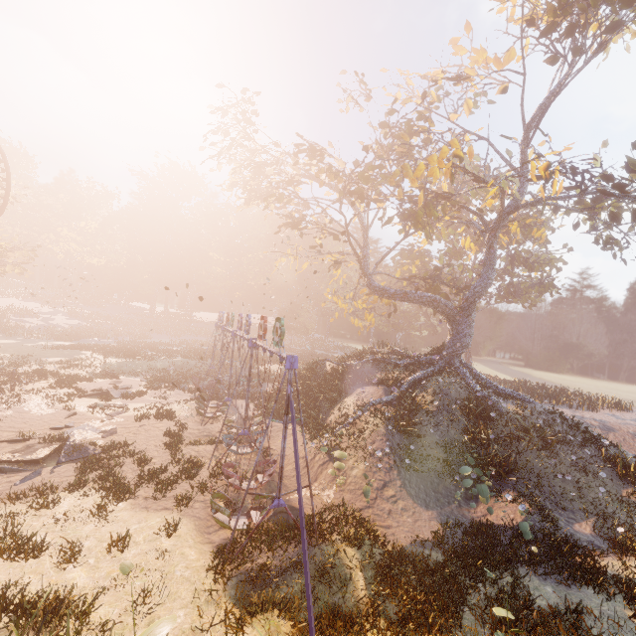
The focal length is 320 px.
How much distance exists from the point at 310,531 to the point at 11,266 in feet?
164

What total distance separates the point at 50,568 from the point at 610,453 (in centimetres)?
2285

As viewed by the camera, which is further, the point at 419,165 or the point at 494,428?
the point at 494,428

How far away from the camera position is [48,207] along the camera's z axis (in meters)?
68.2

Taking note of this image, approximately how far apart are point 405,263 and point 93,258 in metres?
71.3

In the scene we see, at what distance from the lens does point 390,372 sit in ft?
75.9

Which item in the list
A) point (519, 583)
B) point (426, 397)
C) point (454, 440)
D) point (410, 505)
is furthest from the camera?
point (426, 397)

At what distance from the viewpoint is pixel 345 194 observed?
67.8 ft

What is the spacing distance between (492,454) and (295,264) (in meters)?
63.5

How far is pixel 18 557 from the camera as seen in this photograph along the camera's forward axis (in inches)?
347

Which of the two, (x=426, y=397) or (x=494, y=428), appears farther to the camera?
(x=426, y=397)

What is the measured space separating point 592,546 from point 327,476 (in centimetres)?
1008

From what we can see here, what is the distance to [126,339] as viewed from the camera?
5403cm

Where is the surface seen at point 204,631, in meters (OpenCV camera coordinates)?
(-2.57, 7.09, 7.19)

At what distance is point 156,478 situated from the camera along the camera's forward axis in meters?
13.1

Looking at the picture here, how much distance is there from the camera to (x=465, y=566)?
1034 cm

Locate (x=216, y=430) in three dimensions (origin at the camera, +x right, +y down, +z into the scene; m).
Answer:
(-6.42, 7.11, 20.05)

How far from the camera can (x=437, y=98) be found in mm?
24203

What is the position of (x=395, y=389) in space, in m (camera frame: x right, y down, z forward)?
(4.85, 4.48, 20.03)

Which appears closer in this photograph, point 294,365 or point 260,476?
point 294,365

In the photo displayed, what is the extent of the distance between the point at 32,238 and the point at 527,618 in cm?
8988

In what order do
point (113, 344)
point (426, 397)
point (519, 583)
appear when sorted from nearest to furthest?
point (519, 583) < point (426, 397) < point (113, 344)

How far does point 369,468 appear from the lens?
15.4m
